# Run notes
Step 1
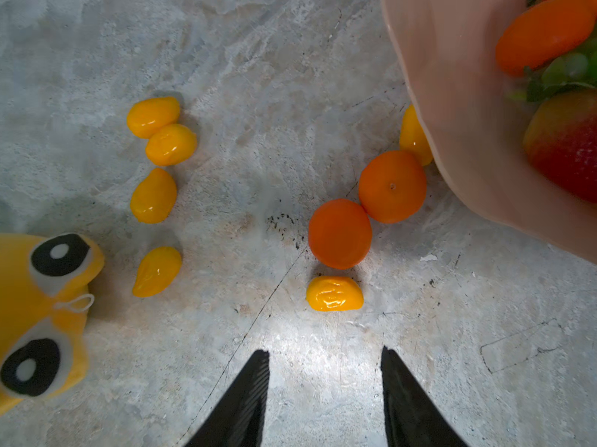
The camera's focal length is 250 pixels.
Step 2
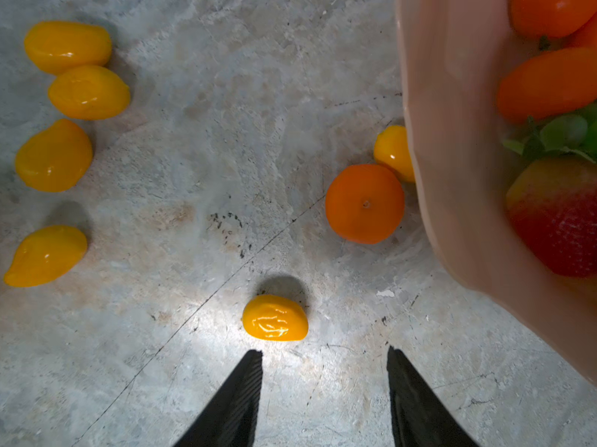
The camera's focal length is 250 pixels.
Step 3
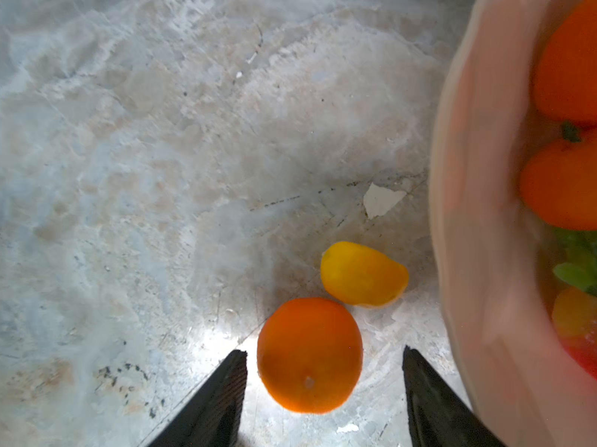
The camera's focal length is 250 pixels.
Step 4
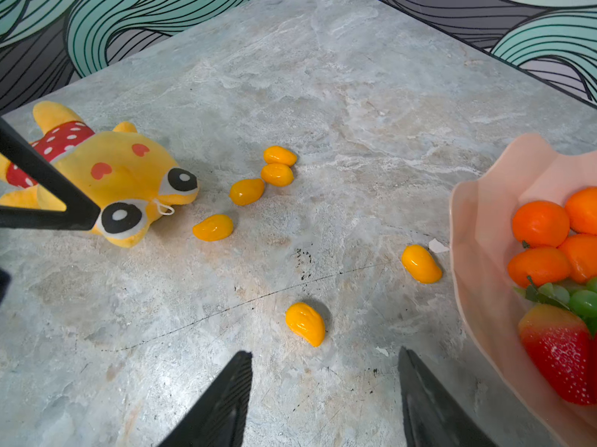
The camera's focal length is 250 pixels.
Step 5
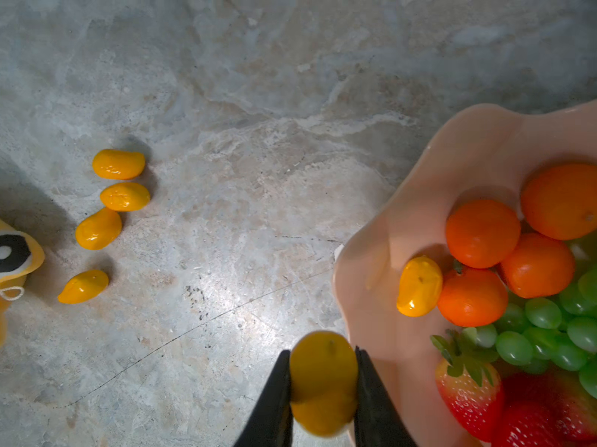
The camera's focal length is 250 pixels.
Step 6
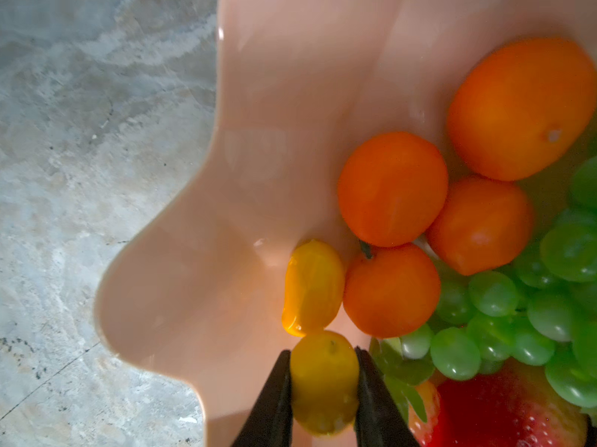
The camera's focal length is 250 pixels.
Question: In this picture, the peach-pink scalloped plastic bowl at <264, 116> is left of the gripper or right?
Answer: Left

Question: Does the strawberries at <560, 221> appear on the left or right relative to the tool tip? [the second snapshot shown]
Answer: Right

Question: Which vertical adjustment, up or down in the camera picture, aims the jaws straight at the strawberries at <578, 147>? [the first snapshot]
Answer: Up

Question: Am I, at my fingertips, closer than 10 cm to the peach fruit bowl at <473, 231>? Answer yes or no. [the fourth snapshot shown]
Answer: No

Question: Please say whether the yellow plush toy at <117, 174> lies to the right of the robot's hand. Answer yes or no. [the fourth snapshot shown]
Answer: No

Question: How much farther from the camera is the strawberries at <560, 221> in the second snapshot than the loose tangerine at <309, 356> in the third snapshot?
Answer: 2.3 cm

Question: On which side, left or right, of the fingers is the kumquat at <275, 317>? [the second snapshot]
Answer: Left

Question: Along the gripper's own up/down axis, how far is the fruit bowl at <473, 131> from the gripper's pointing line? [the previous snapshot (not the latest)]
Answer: Up 6.7 cm

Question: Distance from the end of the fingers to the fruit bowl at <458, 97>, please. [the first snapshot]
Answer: 16.1 cm

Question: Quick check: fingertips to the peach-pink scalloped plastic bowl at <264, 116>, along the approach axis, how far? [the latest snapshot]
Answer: 2.2 cm

